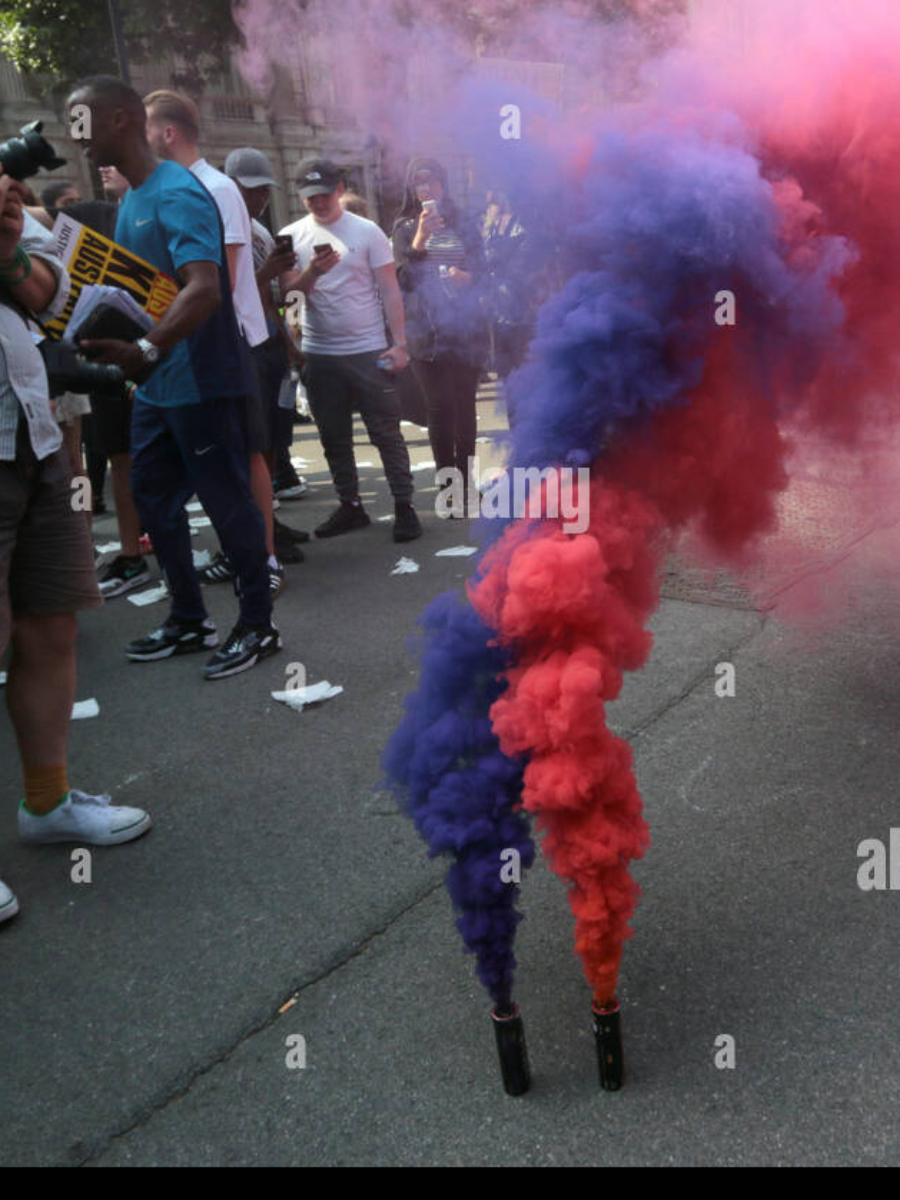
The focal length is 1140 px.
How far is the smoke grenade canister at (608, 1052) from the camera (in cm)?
214.5
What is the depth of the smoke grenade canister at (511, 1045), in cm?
214.6
